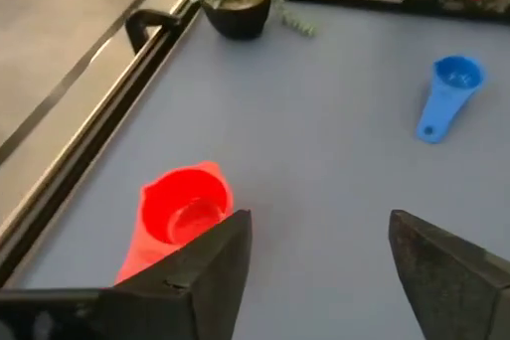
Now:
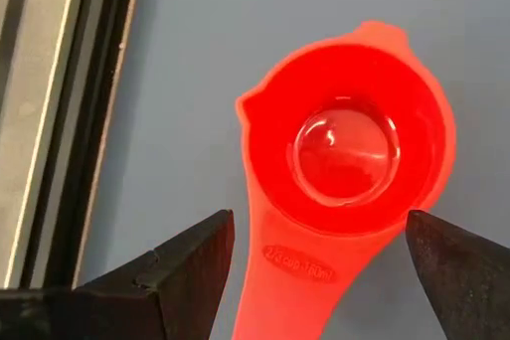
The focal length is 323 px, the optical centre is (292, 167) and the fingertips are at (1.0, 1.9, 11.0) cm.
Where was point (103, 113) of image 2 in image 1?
[70, 190]
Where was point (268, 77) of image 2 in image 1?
[157, 176]
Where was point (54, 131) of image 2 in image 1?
[41, 191]
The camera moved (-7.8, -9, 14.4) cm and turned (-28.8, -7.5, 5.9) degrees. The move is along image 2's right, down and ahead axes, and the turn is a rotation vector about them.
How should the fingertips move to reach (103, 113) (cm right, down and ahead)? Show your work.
Match in image 1: (70, 190)
Lens distortion: small
Without the rotation = (70, 190) rotated by (28.8, 7.5, -5.9) degrees = (109, 45)
Disparity in y = 45 - 113 = -68 px
Pixels from centre = 45 - 167 = -122 px
Depth = (focal length · move down - pixels from centre · move ahead) / disparity = (323 · (-9) - (-122) · 14.4) / (-68) = (-2907 - (-1756.8)) / (-68) = -1150.2 / (-68) = 16.9 cm
Right of the camera = (x - centre x) · depth / focal length = (103 - 292) · 16.9 / 323 = -9.9 cm
Down from the camera = (y - centre y) · depth / focal length = (113 - 167) · 16.9 / 323 = -2.8 cm
Offset = (right, down, depth) - fingertips = (-9.9, -2.8, 16.9) - (1.0, 1.9, 11.0) = (-10.9, -4.7, 5.9) cm
Between the fingers? no
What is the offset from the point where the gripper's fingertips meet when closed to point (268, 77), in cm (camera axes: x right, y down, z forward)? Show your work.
Match in image 1: (157, 176)
Lens distortion: small
Without the rotation = (157, 176) rotated by (28.8, 7.5, -5.9) degrees = (186, 18)
Disparity in x = 186 - 268 = -82 px
Pixels from centre = 186 - 292 = -106 px
Depth = (focal length · move right - pixels from centre · move ahead) / disparity = (323 · (-7.8) - (-106) · 14.4) / (-82) = (-2519.4 - (-1526.4)) / (-82) = -993 / (-82) = 12.1 cm
Right of the camera = (x - centre x) · depth / focal length = (268 - 292) · 12.1 / 323 = -0.9 cm
Down from the camera = (y - centre y) · depth / focal length = (77 - 167) · 12.1 / 323 = -3.4 cm
Offset = (right, down, depth) - fingertips = (-0.9, -3.4, 12.1) - (1.0, 1.9, 11.0) = (-1.9, -5.3, 1.1) cm
Between the fingers? no
